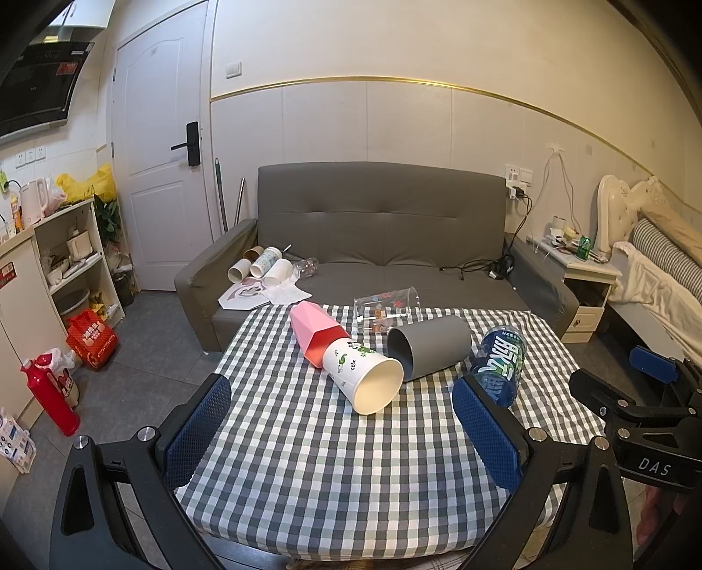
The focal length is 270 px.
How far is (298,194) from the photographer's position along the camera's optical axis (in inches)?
44.80

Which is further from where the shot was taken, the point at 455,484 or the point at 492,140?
the point at 492,140

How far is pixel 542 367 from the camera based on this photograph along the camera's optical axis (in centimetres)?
33.1

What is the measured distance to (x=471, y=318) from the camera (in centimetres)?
44.9

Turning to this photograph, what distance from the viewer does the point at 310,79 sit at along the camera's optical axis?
932 millimetres

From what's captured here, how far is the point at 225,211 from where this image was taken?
1290mm

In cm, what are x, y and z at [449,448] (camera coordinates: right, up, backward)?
(11.8, -16.0, -24.4)

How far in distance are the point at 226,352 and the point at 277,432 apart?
0.171 m

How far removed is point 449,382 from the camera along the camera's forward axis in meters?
0.330

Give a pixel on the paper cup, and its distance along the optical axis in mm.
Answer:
(363,373), 266 mm

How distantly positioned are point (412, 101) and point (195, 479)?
1.402 metres

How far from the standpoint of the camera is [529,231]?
116.3 centimetres

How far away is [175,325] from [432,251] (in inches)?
54.56

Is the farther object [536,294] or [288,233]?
[288,233]

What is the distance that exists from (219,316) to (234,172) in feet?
2.633

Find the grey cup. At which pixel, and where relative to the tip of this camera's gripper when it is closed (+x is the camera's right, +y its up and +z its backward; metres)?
(429, 353), offset (0.107, -0.029, -0.178)

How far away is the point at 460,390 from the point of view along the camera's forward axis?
10.0cm

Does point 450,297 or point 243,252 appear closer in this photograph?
point 450,297

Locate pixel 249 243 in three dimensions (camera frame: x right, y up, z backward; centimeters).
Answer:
(-42.1, 26.4, -118.2)
